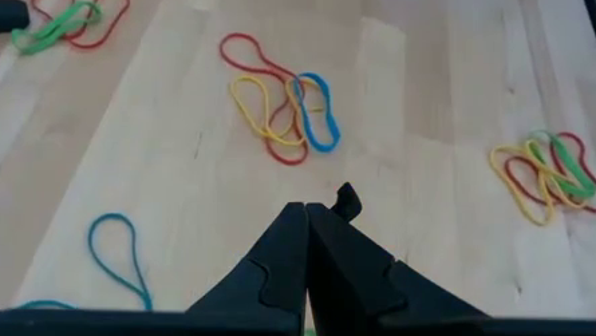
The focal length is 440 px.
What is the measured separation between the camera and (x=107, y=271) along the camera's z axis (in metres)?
0.256

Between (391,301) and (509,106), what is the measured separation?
0.417m

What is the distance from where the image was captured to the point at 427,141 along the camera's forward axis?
1.246 feet

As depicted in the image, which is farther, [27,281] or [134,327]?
[27,281]

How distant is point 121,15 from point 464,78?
323 millimetres

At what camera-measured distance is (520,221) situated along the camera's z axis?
1.198 feet

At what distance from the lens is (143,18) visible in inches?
14.14

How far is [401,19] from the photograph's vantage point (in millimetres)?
450

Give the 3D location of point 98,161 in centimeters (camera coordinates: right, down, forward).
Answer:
(-13.8, -0.5, 28.7)

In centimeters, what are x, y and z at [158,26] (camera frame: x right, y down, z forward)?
(-12.1, -12.3, 36.0)

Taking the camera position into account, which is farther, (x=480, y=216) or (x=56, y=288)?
(x=480, y=216)

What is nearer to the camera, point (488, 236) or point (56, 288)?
point (56, 288)

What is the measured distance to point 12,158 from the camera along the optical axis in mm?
270

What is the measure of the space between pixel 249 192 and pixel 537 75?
33.6 centimetres

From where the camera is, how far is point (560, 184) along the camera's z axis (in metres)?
0.396

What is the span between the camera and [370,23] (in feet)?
1.422

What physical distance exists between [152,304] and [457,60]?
0.359 metres
